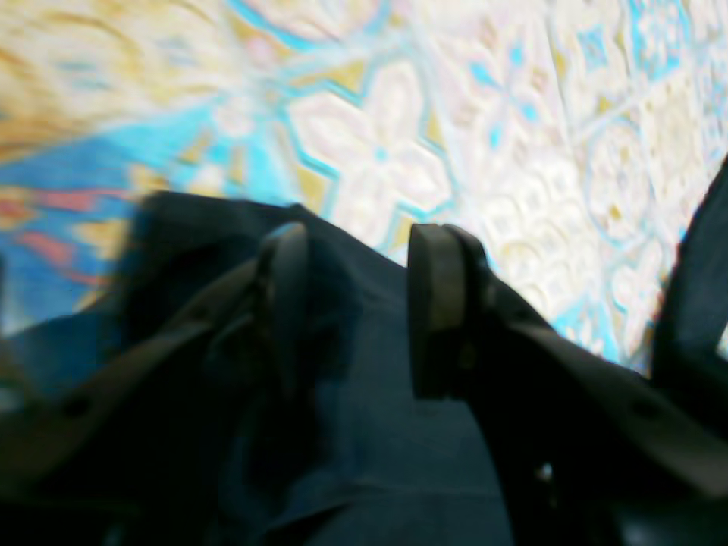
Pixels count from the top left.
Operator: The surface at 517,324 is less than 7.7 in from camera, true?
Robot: yes
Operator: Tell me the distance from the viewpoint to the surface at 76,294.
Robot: 4.9 in
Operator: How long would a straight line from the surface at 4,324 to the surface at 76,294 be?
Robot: 0.7 in
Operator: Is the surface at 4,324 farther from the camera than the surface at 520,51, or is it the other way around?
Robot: the surface at 520,51
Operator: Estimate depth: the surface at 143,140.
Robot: 5.2 in
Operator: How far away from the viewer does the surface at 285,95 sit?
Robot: 6.1 in
